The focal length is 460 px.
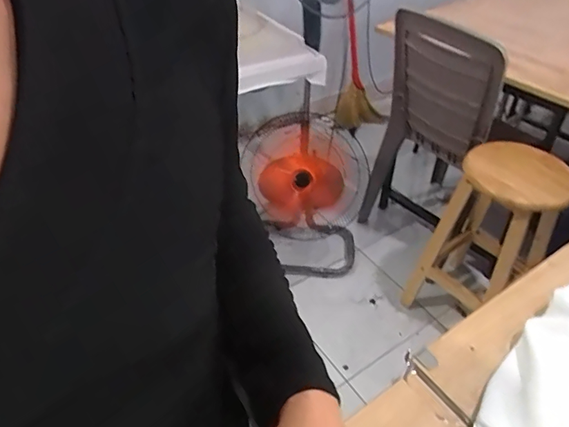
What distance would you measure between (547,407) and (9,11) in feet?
1.861

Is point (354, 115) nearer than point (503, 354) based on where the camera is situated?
No

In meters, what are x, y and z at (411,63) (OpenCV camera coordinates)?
(0.444, -0.523, 1.585)

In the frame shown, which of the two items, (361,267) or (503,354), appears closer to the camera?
(503,354)

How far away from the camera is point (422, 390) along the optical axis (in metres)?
0.533

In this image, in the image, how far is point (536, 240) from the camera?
143.4 centimetres

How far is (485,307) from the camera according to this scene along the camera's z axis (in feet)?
2.094

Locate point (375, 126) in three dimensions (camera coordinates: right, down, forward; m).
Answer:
(0.559, -0.529, 2.772)

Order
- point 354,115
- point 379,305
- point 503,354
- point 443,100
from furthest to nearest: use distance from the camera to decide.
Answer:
point 354,115, point 379,305, point 443,100, point 503,354

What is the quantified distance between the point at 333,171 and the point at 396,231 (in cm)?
43.4

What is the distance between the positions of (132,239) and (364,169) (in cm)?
170.1

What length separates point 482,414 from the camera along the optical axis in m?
0.493

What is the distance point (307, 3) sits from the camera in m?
1.662

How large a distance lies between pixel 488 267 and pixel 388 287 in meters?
0.417

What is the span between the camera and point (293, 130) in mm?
2091

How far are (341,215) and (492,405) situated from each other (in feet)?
5.535

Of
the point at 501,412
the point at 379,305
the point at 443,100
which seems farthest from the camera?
the point at 379,305

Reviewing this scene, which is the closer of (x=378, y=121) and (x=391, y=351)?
(x=391, y=351)

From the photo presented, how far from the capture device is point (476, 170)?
4.157ft

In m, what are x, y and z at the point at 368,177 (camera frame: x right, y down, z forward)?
(0.360, -0.155, 1.946)

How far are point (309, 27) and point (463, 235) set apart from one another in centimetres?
96.6

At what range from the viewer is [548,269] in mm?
690

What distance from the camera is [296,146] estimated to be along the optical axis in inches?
82.62
